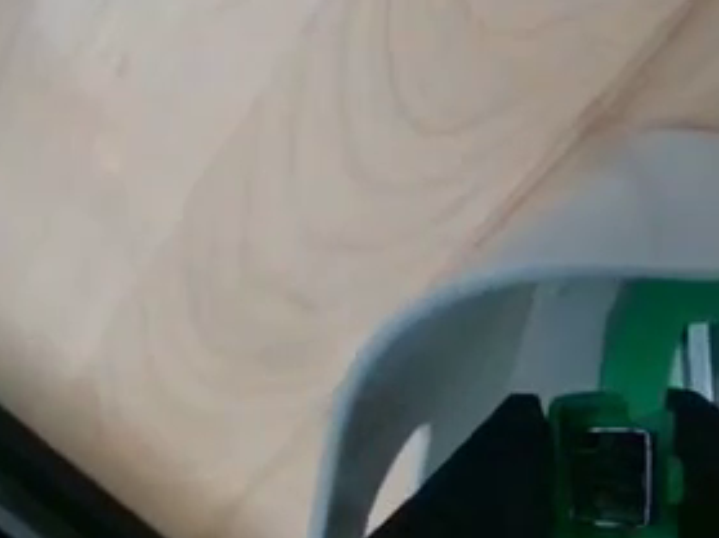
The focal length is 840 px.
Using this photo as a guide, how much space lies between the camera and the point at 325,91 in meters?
0.15

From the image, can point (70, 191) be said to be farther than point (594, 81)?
Yes

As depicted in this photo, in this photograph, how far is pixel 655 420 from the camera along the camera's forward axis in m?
0.09

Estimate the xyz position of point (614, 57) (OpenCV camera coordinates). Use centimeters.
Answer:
(4.2, -3.5, 13.2)

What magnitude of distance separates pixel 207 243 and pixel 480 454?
0.11m

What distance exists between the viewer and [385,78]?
0.491 feet

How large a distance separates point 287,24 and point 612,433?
0.317 feet

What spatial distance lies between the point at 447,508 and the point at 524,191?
0.278 ft

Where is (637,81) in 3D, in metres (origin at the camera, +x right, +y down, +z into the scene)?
(0.046, -0.031, 0.131)

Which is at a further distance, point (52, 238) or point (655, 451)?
point (52, 238)

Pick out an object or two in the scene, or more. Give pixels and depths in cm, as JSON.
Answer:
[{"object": "dark green stapler", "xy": [612, 469], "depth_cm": 9.0}]

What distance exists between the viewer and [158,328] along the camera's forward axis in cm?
19.5

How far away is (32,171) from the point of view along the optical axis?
19.1 centimetres

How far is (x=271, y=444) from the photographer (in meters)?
0.20

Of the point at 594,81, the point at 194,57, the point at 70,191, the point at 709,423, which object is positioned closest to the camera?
the point at 709,423

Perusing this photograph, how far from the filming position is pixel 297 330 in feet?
0.59

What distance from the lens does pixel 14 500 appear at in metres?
0.21

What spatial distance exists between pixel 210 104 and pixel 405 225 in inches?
1.72
